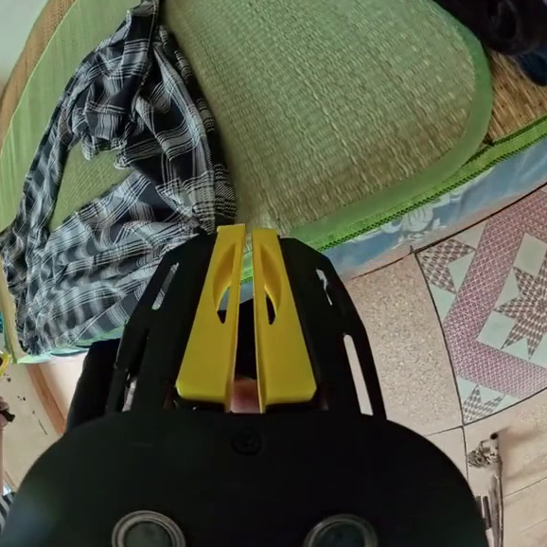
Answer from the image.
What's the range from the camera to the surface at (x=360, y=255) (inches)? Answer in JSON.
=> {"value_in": 7.1}
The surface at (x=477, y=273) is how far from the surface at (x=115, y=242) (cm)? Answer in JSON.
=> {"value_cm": 64.6}
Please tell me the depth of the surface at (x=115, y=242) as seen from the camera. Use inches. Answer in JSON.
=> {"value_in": 9.2}
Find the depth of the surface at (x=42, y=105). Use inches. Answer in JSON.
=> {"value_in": 11.7}
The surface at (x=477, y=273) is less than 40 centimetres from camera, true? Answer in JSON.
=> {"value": false}
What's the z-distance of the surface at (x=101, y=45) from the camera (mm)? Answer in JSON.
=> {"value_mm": 183}
